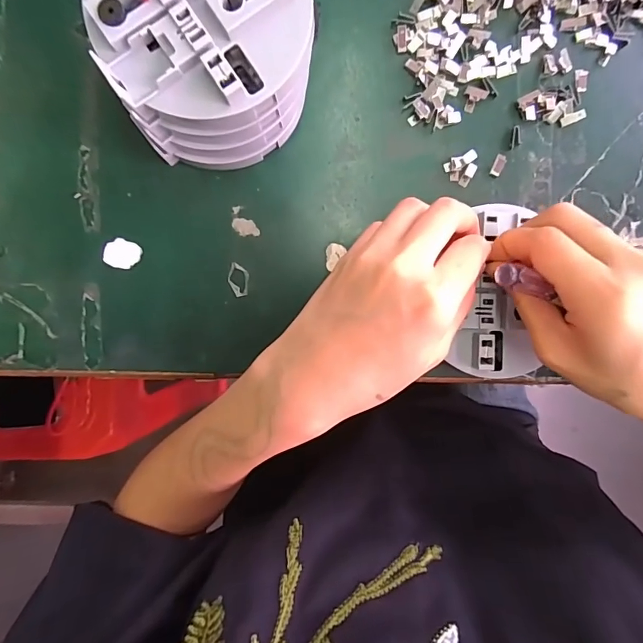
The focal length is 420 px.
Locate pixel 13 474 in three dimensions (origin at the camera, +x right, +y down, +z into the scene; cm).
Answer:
(-72.7, 35.5, 104.4)

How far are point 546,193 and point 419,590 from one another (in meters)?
0.237

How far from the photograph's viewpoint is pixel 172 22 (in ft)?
0.595

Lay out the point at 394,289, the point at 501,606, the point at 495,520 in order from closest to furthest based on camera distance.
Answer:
1. the point at 394,289
2. the point at 501,606
3. the point at 495,520

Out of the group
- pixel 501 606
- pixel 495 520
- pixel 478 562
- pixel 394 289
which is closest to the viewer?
pixel 394 289

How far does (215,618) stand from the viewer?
0.633 ft

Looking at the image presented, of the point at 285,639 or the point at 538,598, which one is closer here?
the point at 285,639

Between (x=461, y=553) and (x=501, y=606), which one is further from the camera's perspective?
(x=461, y=553)

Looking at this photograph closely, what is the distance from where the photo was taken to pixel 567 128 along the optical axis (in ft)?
0.852

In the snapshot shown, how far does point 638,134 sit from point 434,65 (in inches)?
5.54

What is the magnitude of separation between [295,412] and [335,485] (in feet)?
0.238

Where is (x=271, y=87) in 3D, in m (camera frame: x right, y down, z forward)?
(-0.023, -0.111, 0.193)

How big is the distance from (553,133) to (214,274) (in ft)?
0.763

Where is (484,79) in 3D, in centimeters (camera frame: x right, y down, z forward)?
(10.2, -15.3, 25.3)

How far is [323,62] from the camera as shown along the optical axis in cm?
25.1

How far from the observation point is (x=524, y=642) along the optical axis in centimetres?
19.4

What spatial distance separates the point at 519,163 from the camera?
0.261 metres

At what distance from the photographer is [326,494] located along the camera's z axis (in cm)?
24.6

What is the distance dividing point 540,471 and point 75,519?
303 mm

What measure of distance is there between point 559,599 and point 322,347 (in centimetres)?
16.6

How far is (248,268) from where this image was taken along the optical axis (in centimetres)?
25.9

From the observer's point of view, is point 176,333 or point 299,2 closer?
point 299,2

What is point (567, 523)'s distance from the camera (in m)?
0.251
